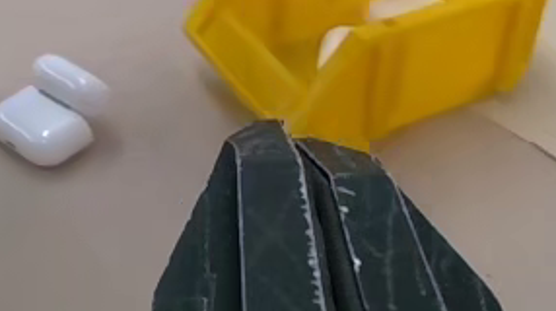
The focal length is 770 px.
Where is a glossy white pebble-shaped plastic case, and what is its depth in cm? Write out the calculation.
Location: (32, 121)
Opposite edges: (23, 158), (57, 101)
Apparent size = sqrt((57 - 23)^2 + (158 - 101)^2) = 66 px
Real size ≈ 3.2 cm
Depth = focal length * real size / apparent size = 770 * 3.2 / 66 = 37.3 cm
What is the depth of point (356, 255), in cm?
6.7
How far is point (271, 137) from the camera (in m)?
0.08
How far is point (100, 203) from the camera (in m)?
0.36
